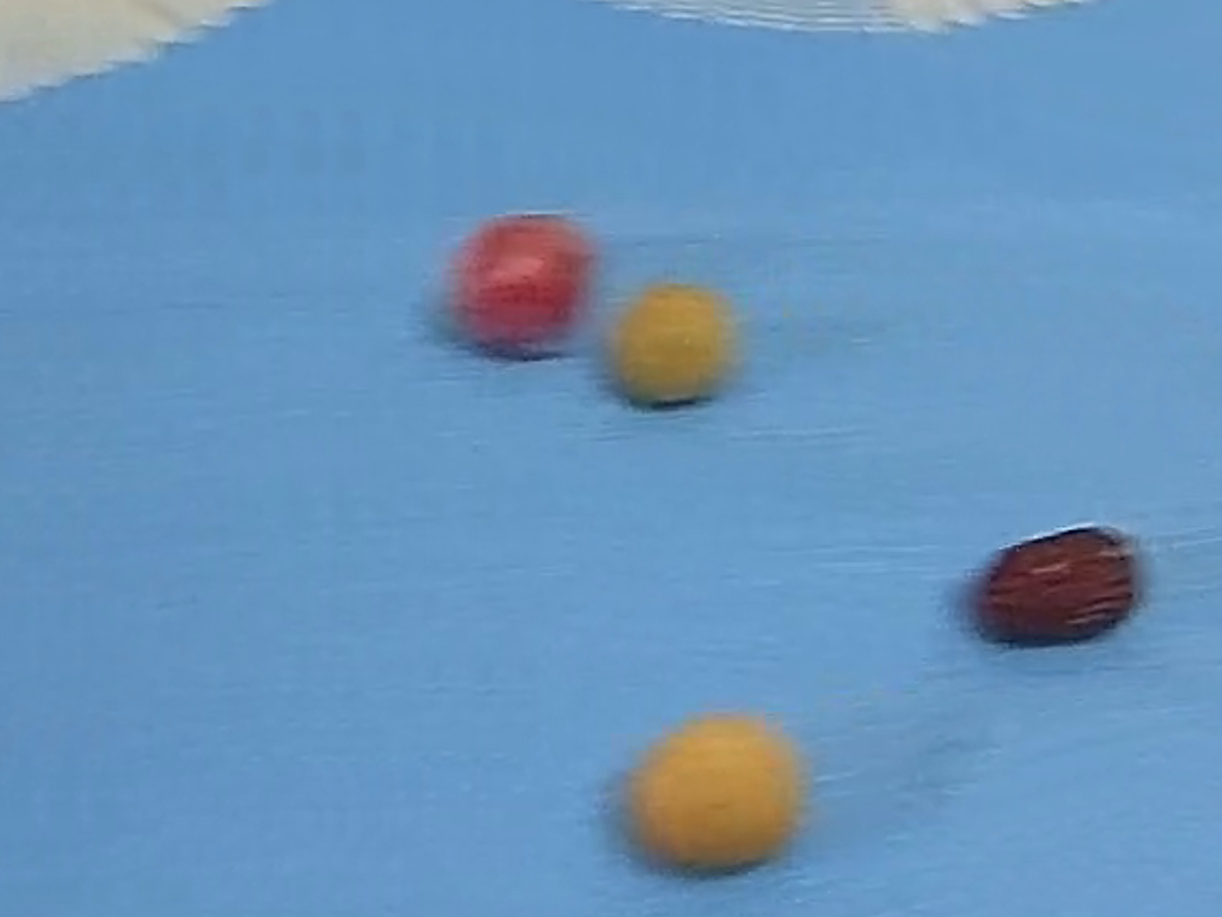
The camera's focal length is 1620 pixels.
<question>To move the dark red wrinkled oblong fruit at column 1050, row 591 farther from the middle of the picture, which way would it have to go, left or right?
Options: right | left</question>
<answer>right</answer>
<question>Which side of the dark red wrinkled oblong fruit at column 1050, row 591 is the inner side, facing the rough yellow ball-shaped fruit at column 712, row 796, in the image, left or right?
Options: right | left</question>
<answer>left</answer>
